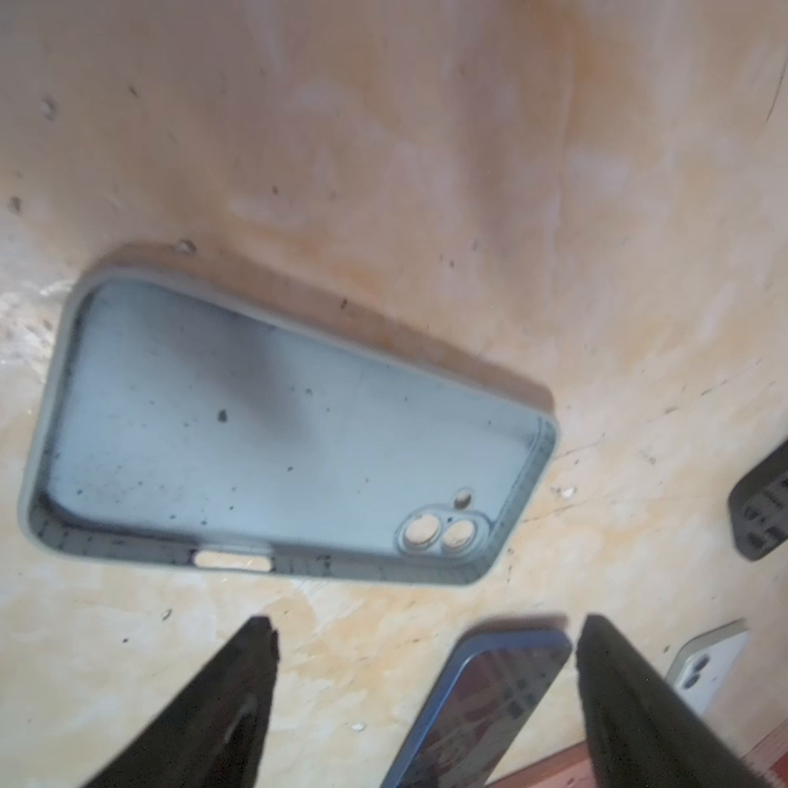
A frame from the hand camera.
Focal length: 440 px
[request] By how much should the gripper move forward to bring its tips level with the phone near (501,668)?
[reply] ~0.074 metres
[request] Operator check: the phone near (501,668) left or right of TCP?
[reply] Right
